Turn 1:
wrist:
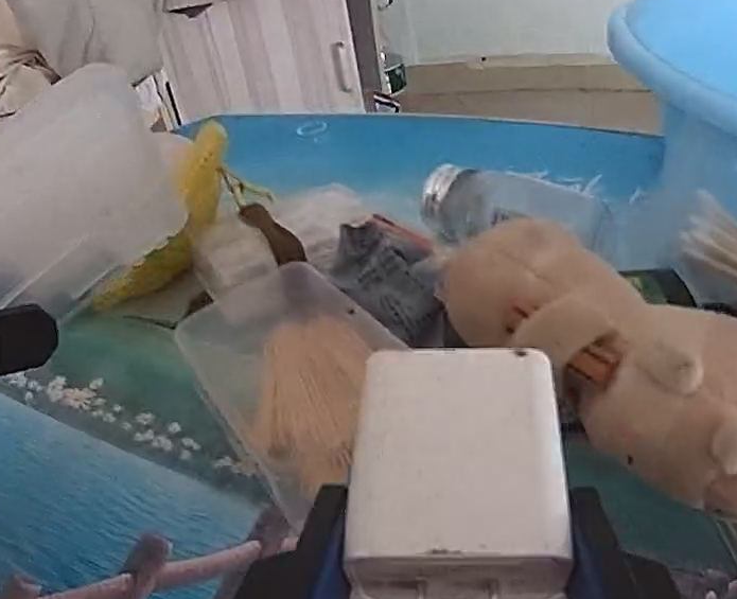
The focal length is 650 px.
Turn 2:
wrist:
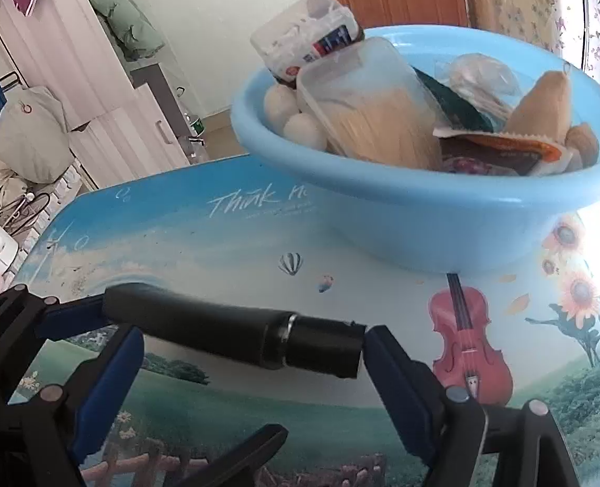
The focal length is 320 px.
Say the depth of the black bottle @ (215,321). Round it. About 0.11 metres.
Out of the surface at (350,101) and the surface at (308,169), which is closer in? The surface at (308,169) sits closer.
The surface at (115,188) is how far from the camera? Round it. 0.35 metres or so.
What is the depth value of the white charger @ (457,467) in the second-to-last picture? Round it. Somewhere near 0.11 metres.
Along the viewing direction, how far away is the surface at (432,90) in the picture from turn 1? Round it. Estimated at 1.72 metres.
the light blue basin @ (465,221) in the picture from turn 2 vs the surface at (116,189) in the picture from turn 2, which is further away It's the surface at (116,189) in the picture from turn 2.
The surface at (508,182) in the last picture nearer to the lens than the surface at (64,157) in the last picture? yes
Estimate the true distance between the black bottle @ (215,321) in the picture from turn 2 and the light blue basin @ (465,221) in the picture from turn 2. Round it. Somewhere around 0.10 metres.
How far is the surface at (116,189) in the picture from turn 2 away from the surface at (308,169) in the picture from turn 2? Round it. About 0.33 metres, straight-line.
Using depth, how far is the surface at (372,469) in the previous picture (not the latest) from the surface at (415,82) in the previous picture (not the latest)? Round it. My estimate is 1.72 metres.
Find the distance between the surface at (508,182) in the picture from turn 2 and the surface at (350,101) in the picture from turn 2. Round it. Looks like 0.09 metres.
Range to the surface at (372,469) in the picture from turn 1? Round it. Roughly 0.11 metres from the viewpoint.
